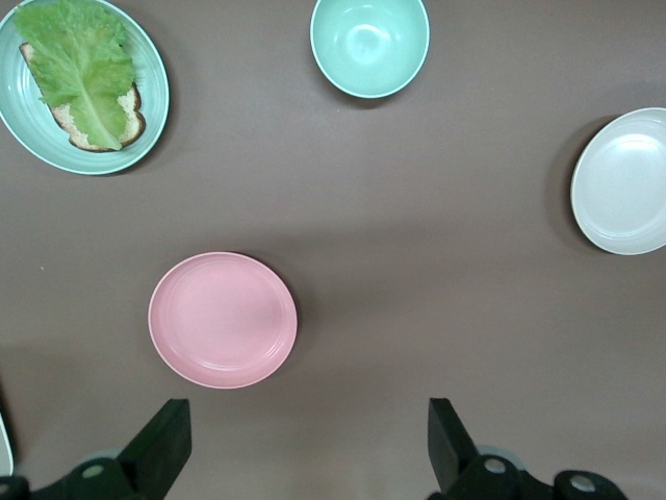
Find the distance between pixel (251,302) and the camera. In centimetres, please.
56.3 centimeters
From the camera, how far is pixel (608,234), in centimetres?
56.7 centimeters
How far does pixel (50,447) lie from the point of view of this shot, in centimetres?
59.5 centimeters
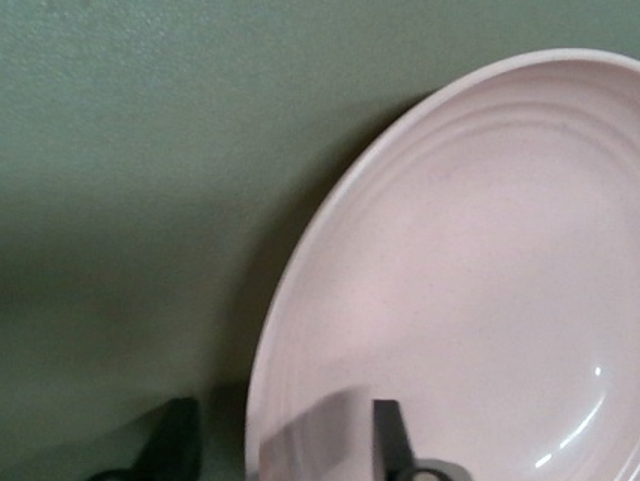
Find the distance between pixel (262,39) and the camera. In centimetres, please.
14.6 centimeters
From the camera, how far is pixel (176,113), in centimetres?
14.1 centimeters
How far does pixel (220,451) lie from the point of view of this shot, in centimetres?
16.0 centimeters
